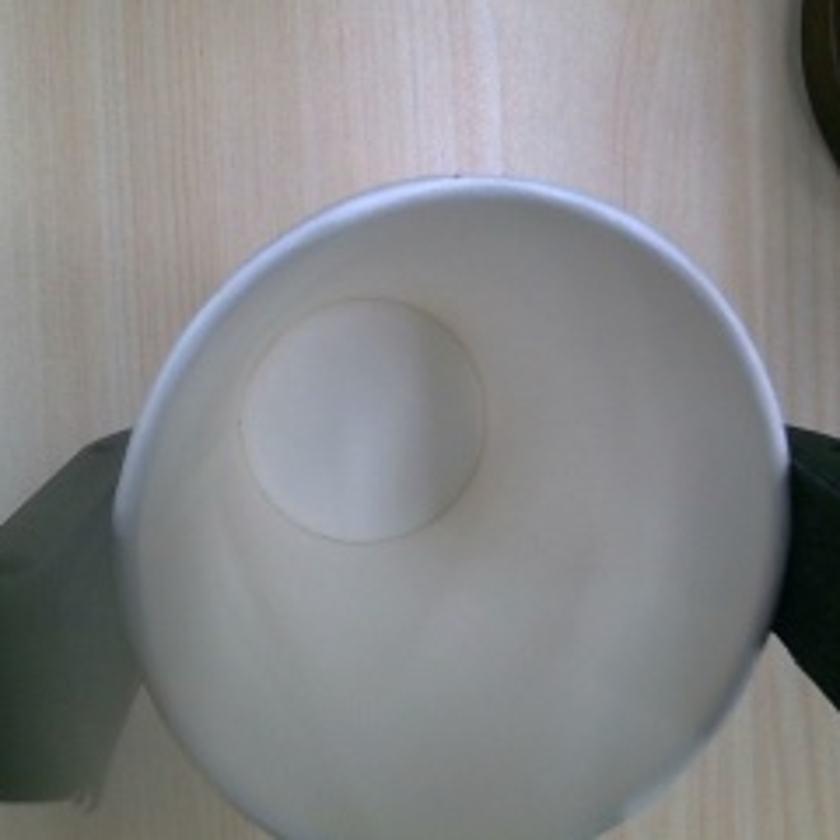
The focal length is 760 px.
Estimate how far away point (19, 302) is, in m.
0.163
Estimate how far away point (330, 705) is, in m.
0.095
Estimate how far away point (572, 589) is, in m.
0.108
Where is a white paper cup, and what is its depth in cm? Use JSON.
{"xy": [446, 509], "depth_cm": 16.1}
